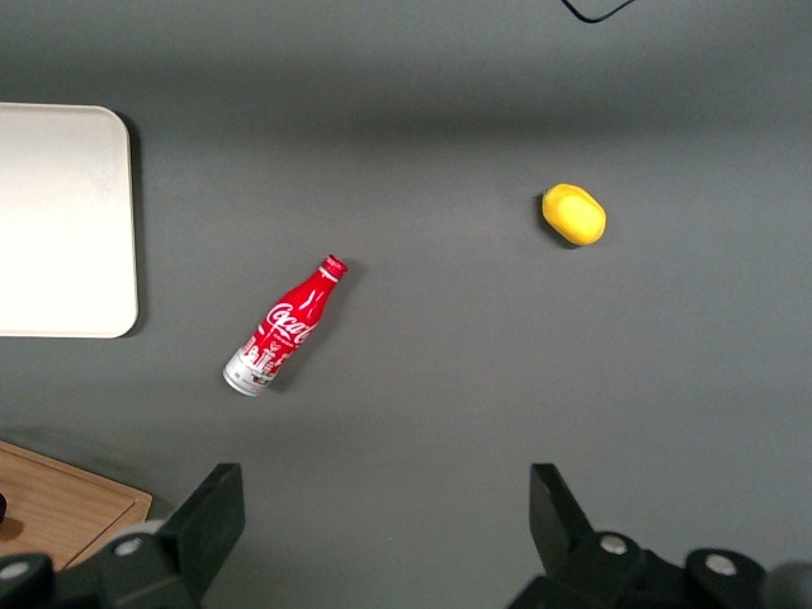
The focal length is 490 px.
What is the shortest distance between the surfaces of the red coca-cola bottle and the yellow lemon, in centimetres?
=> 23
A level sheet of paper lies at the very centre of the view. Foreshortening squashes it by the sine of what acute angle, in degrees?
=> 83
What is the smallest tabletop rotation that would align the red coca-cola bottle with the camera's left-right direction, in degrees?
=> 49
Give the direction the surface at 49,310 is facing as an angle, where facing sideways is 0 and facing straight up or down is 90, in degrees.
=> 90
